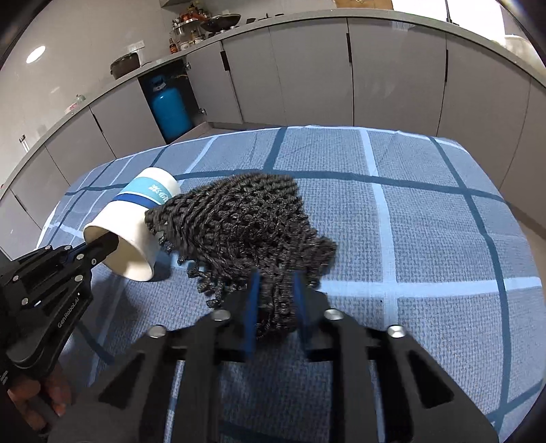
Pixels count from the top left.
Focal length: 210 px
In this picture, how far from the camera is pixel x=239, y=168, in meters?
0.217 m
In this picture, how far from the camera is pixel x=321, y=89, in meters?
0.886 m
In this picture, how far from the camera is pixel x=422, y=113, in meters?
0.652 m
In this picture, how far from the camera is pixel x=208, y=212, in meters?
0.115 m
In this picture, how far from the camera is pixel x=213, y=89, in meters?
1.290 m
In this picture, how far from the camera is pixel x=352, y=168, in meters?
0.190 m
